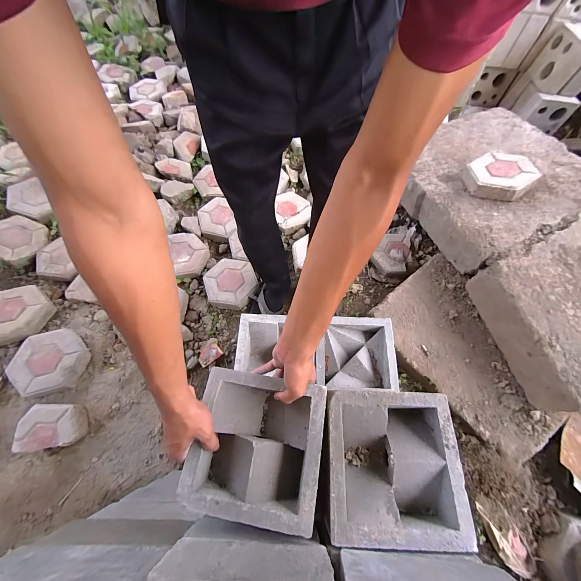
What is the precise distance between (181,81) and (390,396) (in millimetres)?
2099

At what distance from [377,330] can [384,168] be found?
52.3cm

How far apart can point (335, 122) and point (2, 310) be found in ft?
3.996

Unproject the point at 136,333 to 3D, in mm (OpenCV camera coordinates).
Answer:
(-171, 48, 292)

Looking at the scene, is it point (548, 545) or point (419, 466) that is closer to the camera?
point (419, 466)

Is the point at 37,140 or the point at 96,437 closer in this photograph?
the point at 37,140

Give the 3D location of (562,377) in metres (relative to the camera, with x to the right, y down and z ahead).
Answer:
(0.695, 0.222, 0.671)

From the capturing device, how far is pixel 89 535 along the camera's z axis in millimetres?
393

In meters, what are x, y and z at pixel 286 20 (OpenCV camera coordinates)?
(-0.005, -0.380, 0.370)

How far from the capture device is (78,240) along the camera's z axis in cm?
23.5

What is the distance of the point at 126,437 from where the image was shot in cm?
82.3

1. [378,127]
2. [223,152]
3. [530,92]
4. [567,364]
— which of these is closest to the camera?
[378,127]

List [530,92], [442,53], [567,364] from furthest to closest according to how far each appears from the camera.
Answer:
[530,92] → [567,364] → [442,53]

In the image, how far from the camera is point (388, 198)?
0.283m

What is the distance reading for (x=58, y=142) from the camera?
187 mm

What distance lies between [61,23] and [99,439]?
3.284 ft

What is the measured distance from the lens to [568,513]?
2.443 feet

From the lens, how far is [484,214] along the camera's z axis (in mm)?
901

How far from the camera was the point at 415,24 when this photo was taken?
0.569 feet

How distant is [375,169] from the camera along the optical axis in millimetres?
266

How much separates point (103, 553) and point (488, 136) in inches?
65.67

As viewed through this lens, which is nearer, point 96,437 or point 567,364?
point 567,364

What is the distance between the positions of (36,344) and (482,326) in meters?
1.480
